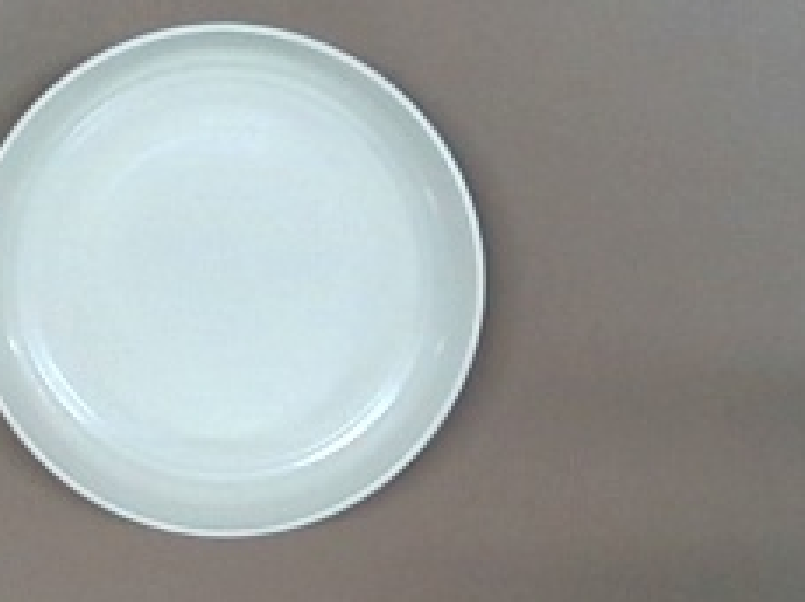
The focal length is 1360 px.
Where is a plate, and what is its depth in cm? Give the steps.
Position in the image: (229, 232)
Endpoints: (224, 26), (224, 533)
Size in pixels = 533 - 26 = 507 px
Actual size ~ 19.8 cm
Depth = focal length * actual size / size in pixels = 1360 * 19.8 / 507 = 53.1 cm
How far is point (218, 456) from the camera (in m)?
0.551
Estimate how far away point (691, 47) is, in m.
0.517
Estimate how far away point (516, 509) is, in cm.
56.3
